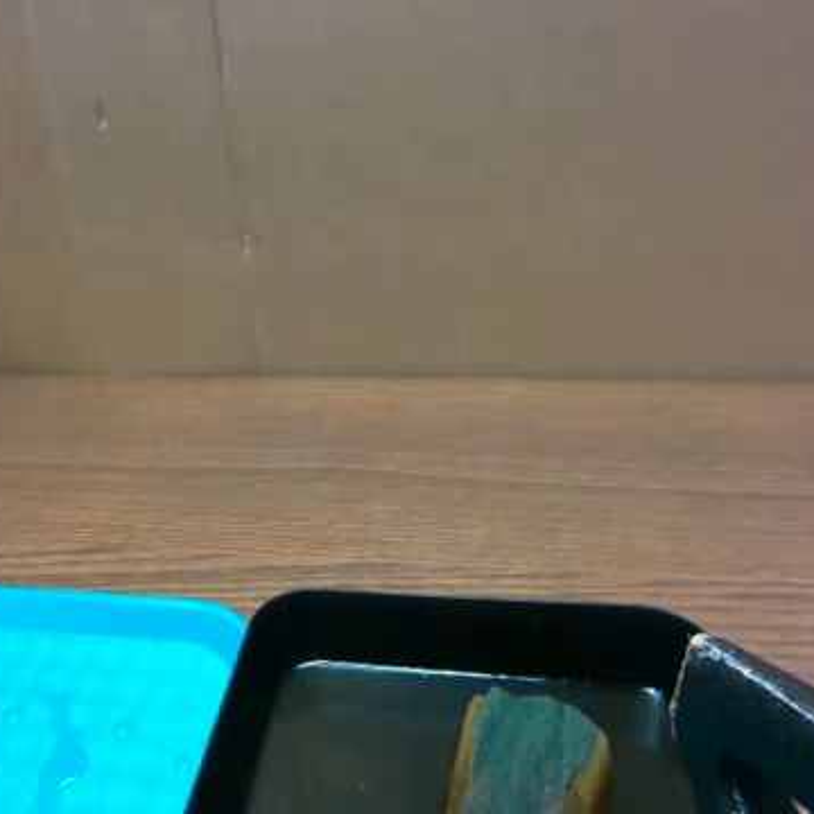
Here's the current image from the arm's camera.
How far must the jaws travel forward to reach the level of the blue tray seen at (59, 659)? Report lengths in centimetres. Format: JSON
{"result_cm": 19.8}

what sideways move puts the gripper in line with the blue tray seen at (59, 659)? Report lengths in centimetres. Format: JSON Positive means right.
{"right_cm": -12.8}

